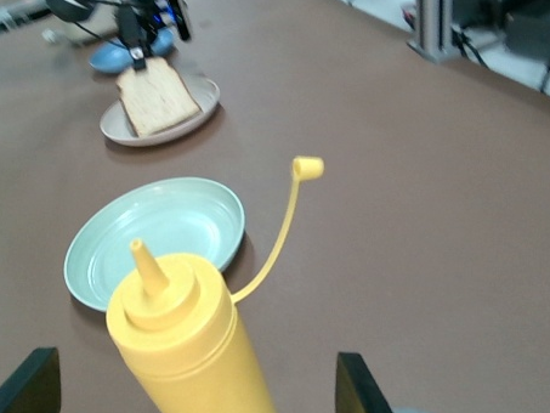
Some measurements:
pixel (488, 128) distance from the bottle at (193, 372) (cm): 47.9
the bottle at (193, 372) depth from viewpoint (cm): 22.1
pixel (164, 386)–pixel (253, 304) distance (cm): 20.5
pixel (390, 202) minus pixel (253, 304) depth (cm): 7.1
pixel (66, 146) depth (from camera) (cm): 75.4
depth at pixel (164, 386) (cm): 22.4
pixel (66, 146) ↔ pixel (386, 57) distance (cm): 54.6
